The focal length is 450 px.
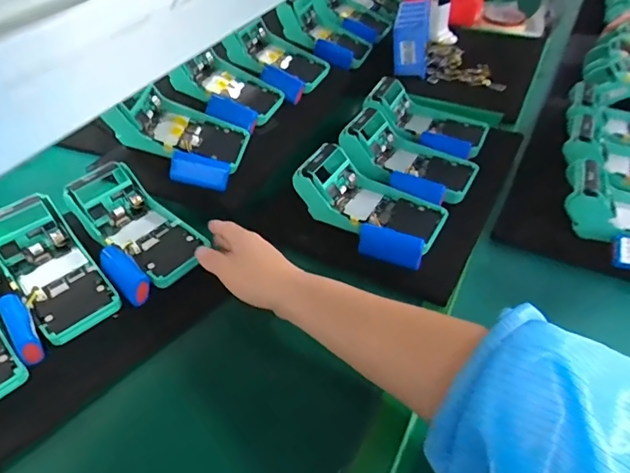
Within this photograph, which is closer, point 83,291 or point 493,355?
point 493,355

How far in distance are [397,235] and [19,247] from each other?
0.397 metres

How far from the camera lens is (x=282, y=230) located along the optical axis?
0.538 m

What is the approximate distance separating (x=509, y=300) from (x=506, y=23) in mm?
696

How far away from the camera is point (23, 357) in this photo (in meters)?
0.408

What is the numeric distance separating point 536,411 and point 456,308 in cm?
20.3

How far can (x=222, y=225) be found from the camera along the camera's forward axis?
491 mm

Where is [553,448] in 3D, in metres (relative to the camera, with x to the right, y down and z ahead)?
(0.131, 0.117, 0.248)

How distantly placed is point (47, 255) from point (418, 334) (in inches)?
16.47

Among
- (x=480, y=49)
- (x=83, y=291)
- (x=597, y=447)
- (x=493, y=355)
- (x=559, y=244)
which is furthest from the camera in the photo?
(x=480, y=49)

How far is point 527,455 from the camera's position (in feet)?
0.828

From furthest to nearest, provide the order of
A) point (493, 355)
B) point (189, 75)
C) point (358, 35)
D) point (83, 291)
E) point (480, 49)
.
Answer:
point (480, 49), point (358, 35), point (189, 75), point (83, 291), point (493, 355)

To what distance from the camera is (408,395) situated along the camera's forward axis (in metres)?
0.335

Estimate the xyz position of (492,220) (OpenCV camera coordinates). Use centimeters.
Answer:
(21.4, -1.9, 54.6)

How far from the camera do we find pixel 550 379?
0.253 metres

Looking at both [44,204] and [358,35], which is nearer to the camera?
[44,204]

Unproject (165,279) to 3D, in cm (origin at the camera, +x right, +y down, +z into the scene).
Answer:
(-15.5, 4.5, 47.2)

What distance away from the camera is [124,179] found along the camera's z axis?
1.775 ft

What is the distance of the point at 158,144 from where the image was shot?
0.547 metres

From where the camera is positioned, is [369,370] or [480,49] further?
[480,49]

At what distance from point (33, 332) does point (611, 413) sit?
1.480 feet

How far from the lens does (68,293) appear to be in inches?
18.19

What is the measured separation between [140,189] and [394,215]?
0.304 metres
